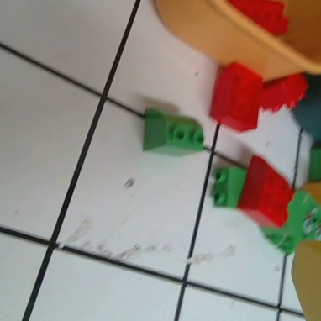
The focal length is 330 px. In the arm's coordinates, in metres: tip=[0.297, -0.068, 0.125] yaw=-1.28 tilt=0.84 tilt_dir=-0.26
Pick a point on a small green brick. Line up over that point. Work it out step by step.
Small green brick: at (230, 187)
Spot straight below the gripper: (40, 234)
Error right in the image: about 0.134 m
Error up in the image: about 0.032 m
Image right, in the arm's axes = (cos(yaw), sin(yaw)) = (cos(-1.28), sin(-1.28)) = (0.287, -0.958)
Image up, in the arm's axes = (-sin(yaw), cos(yaw)) = (0.958, 0.287)
Move = error right * image right + error up * image up = 0.134 * (0.287, -0.958) + 0.032 * (0.958, 0.287) = (0.069, -0.119) m
New position = tip + move = (0.297, -0.068) + (0.069, -0.119) = (0.366, -0.187) m
Length of the move = sqrt(0.069^2 + (-0.119)^2) = 0.138 m
Lined up before moving (within 0.02 m)? 0.138 >= 0.02, so no
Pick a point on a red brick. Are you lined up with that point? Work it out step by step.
Red brick: at (266, 191)
Spot straight below the gripper: (40, 234)
Error right in the image: about 0.150 m
Error up in the image: about 0.027 m
Image right, in the arm's axes = (cos(yaw), sin(yaw)) = (cos(-1.28), sin(-1.28)) = (0.287, -0.958)
Image up, in the arm's axes = (-sin(yaw), cos(yaw)) = (0.958, 0.287)
Move = error right * image right + error up * image up = 0.150 * (0.287, -0.958) + 0.027 * (0.958, 0.287) = (0.069, -0.136) m
New position = tip + move = (0.297, -0.068) + (0.069, -0.136) = (0.366, -0.204) m
Length of the move = sqrt(0.069^2 + (-0.136)^2) = 0.153 m
Lined up (within 0.02 m)? 0.153 >= 0.02, so no
